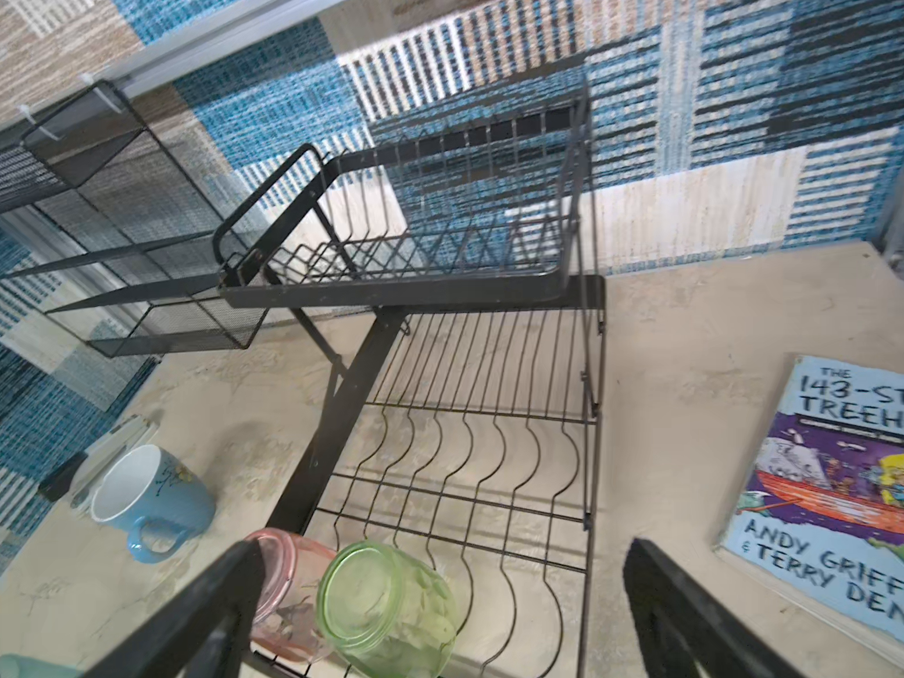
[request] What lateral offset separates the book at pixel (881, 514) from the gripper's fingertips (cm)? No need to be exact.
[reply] Right by 30 cm.
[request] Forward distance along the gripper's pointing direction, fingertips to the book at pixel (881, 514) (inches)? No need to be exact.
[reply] 5 in.
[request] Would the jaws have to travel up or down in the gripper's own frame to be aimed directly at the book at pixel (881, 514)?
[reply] Down.
